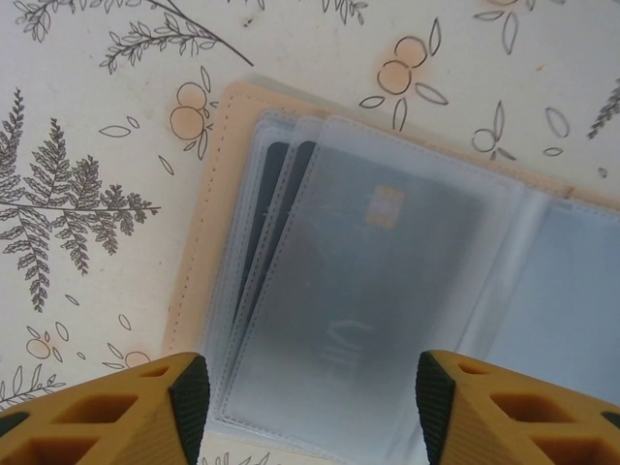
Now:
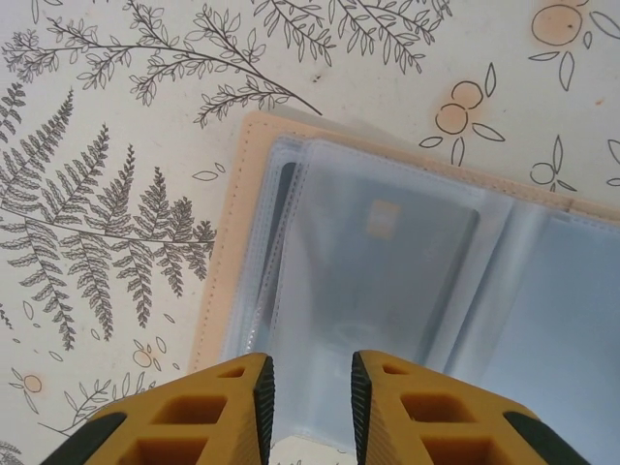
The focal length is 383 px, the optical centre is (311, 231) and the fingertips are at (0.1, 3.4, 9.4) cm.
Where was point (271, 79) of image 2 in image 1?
[195, 20]
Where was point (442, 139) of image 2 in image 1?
[384, 100]
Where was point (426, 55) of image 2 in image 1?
[369, 5]
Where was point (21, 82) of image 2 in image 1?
out of view
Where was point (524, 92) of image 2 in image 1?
[468, 53]
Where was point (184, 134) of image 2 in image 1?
[88, 79]
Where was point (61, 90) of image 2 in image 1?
out of view
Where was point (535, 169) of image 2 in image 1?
[476, 135]
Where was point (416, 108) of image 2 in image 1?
[357, 64]
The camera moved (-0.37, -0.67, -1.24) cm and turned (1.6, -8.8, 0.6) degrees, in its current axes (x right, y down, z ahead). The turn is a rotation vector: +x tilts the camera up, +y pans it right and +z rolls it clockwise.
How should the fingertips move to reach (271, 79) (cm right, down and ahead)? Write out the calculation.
In image 1: (195, 20)
Lens distortion: small
With the camera's turn undone = (195, 20) rotated by (-1.6, 8.8, -0.6) degrees = (256, 41)
Disparity in y = 41 − 79 = -38 px
Pixels from centre = 41 − 231 = -190 px
Depth = (focal length × move down − pixels from centre × move ahead) ÷ disparity = (383 × (-0.67) − (-190) × (-1.24)) ÷ (-38) = (-256.61 − 235.6) ÷ (-38) = -492.21 ÷ (-38) = 13.0 cm
Right of the camera = (x − centre x) × depth ÷ focal length = (271 − 311) × 13.0 ÷ 383 = -1.4 cm
Down from the camera = (y − centre y) × depth ÷ focal length = (79 − 231) × 13.0 ÷ 383 = -5.2 cm
From the fingertips = (right, down, depth) − fingertips = (-1.4, -5.2, 13.0) − (0.1, 3.4, 9.4) = (-1.5, -8.6, 3.6) cm
Is that point where the fingertips would close? no
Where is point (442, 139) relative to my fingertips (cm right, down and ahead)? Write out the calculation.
In image 1: (384, 100)
Lens distortion: small
With the camera's turn undone = (384, 100) rotated by (-1.6, 8.8, -0.6) degrees = (445, 106)
Disparity in y = 106 − 139 = -33 px
Pixels from centre = 106 − 231 = -125 px
Depth = (focal length × move down − pixels from centre × move ahead) ÷ disparity = (383 × (-0.67) − (-125) × (-1.24)) ÷ (-33) = (-256.61 − 155) ÷ (-33) = -411.61 ÷ (-33) = 12.5 cm
Right of the camera = (x − centre x) × depth ÷ focal length = (442 − 311) × 12.5 ÷ 383 = 4.3 cm
Down from the camera = (y − centre y) × depth ÷ focal length = (139 − 231) × 12.5 ÷ 383 = -3.0 cm
From the fingertips = (right, down, depth) − fingertips = (4.3, -3.0, 12.5) − (0.1, 3.4, 9.4) = (4.2, -6.4, 3.1) cm
Is that point where the fingertips would close? no
